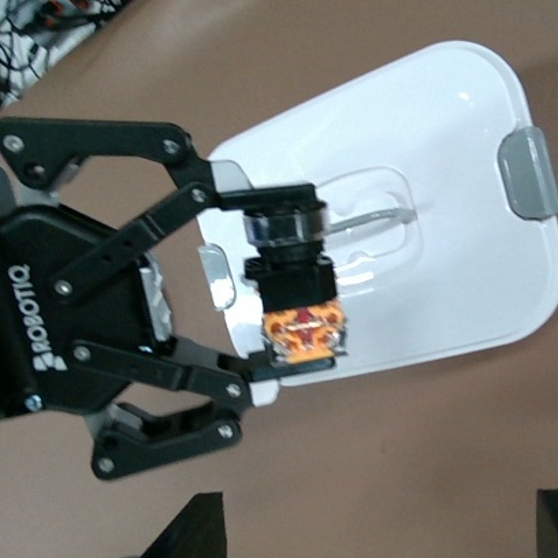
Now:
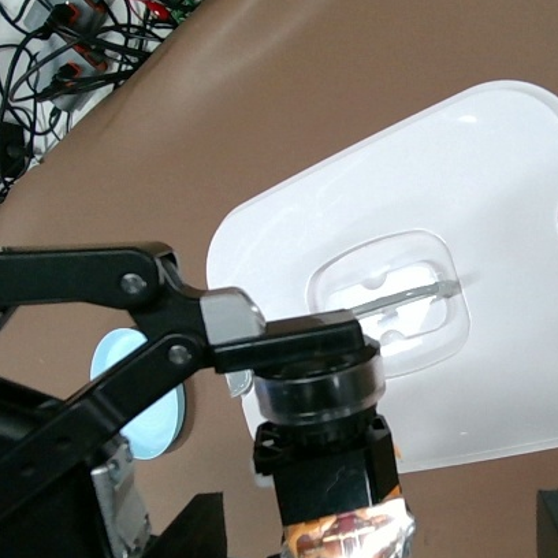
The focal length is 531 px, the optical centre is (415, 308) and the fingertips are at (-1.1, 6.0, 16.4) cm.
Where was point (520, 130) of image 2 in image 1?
[467, 83]
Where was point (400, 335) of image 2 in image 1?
[365, 255]
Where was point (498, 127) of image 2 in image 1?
[450, 80]
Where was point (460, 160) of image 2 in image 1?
[418, 107]
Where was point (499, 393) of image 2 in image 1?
[443, 302]
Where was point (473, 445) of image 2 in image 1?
[417, 346]
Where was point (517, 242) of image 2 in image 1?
[463, 177]
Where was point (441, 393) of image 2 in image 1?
[396, 303]
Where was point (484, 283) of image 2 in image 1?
[436, 211]
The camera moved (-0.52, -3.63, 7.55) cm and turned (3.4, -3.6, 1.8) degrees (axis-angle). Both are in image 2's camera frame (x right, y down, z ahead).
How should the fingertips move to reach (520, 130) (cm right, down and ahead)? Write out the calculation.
In image 1: (467, 83)
Lens distortion: small
Without the rotation = (467, 83) rotated by (-3.4, 3.6, -1.8) degrees = (493, 116)
Parallax in x = 493 − 520 = -27 px
Pixels from centre = 493 − 415 = 78 px
Depth = (focal length × move right − pixels from centre × move ahead) / parallax = (531 × (-0.52) − 78 × 7.55) / (-27) = (-276.12 − 588.9) / (-27) = -865.02 / (-27) = 32.0 cm
Right of the camera = (x − centre x) × depth / focal length = (520 − 415) × 32.0 / 531 = 6.3 cm
Down from the camera = (y − centre y) × depth / focal length = (130 − 308) × 32.0 / 531 = -10.7 cm
From the fingertips = (right, down, depth) − fingertips = (6.3, -10.7, 32.0) − (-1.1, 6.0, 16.4) = (7.4, -16.7, 15.6) cm
If I closed now, would that point be between the fingertips? no
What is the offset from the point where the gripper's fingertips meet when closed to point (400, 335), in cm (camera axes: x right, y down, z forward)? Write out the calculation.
In image 1: (365, 255)
Lens distortion: small
Without the rotation = (365, 255) rotated by (-3.4, 3.6, -1.8) degrees = (398, 288)
Parallax in y = 288 − 335 = -47 px
Pixels from centre = 288 − 308 = -20 px
Depth = (focal length × move down − pixels from centre × move ahead) / parallax = (531 × (-3.63) − (-20) × 7.55) / (-47) = (-1927.53 − (-151)) / (-47) = -1776.53 / (-47) = 37.8 cm
Right of the camera = (x − centre x) × depth / focal length = (400 − 415) × 37.8 / 531 = -1.1 cm
Down from the camera = (y − centre y) × depth / focal length = (335 − 308) × 37.8 / 531 = 1.9 cm
From the fingertips = (right, down, depth) − fingertips = (-1.1, 1.9, 37.8) − (-1.1, 6.0, 16.4) = (0.0, -4.1, 21.4) cm
If I closed now, would that point be between the fingertips? no
